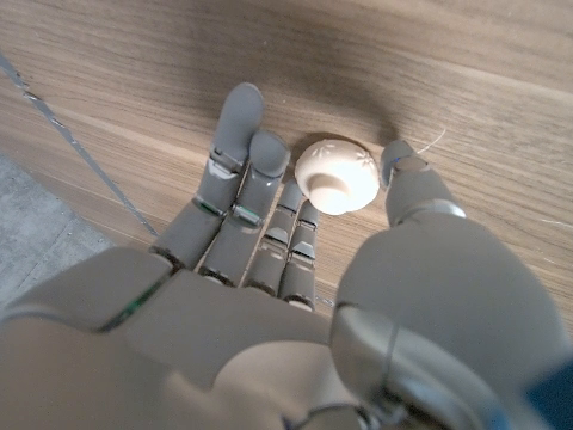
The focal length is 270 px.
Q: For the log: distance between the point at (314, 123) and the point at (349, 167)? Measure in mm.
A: 30 millimetres
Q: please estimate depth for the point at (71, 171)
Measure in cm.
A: 35.6 centimetres
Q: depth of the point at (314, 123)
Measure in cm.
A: 15.3 centimetres
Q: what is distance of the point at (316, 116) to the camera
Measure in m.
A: 0.148 metres
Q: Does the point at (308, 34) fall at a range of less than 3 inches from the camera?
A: No
